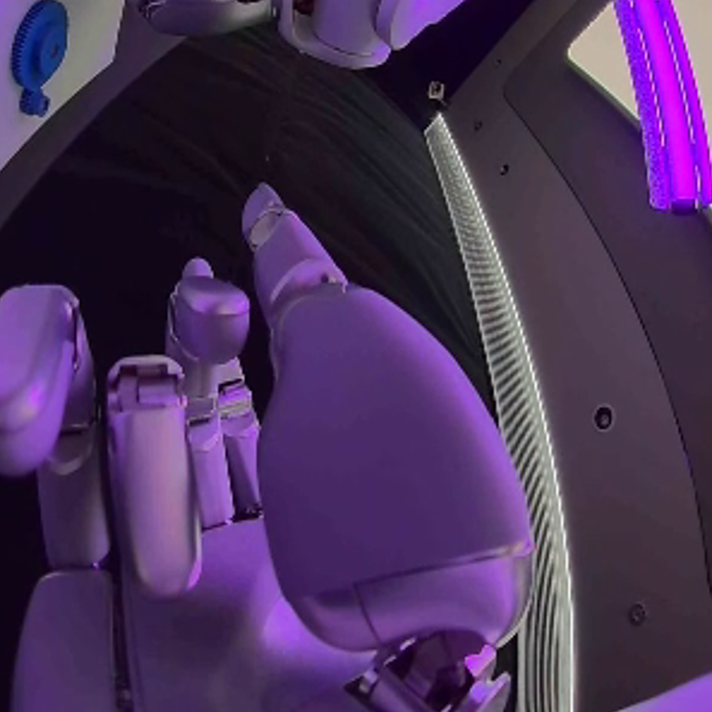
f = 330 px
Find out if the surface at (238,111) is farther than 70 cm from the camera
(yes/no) yes
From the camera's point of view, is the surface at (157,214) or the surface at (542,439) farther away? the surface at (542,439)
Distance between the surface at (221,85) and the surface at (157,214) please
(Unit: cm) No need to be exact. roughly 68 cm
